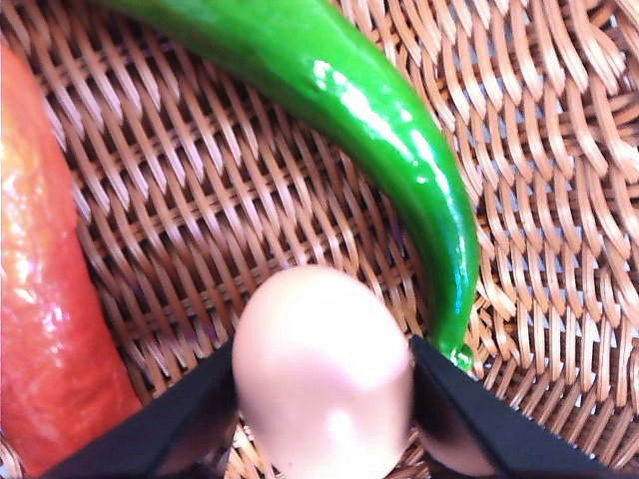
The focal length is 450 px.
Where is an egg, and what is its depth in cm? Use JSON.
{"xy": [322, 363], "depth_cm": 9.1}
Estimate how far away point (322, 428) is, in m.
0.091
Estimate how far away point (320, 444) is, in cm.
9.1
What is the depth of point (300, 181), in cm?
13.2
